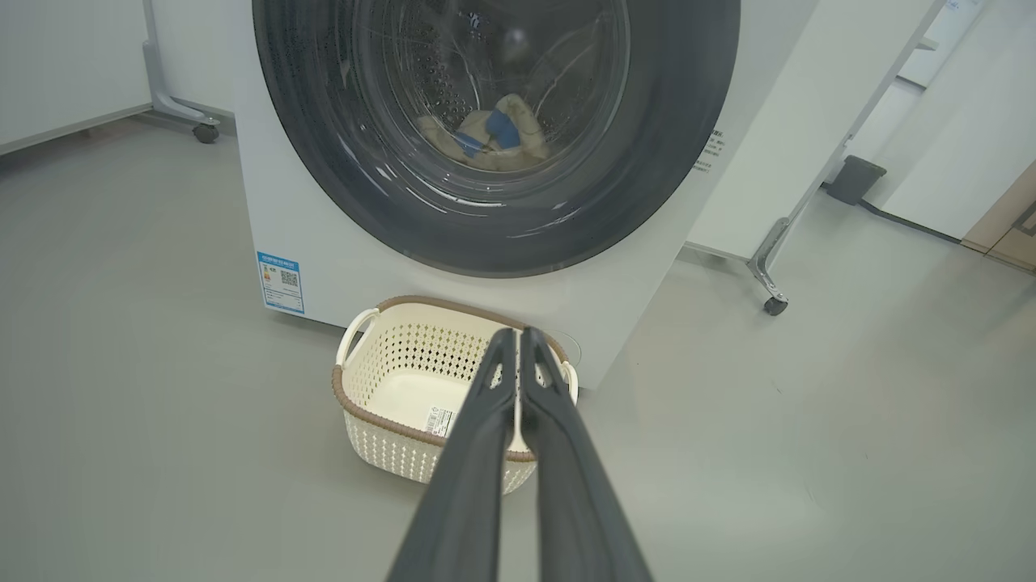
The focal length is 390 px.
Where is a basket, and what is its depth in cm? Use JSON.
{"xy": [401, 378], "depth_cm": 61.6}
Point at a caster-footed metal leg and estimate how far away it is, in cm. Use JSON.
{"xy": [774, 305], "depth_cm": 111.9}
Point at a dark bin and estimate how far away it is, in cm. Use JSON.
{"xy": [858, 176], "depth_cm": 278.7}
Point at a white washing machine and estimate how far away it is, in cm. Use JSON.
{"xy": [476, 134], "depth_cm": 57.1}
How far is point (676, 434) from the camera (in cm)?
67.6
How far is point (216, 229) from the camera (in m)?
0.808
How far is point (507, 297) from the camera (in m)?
0.571
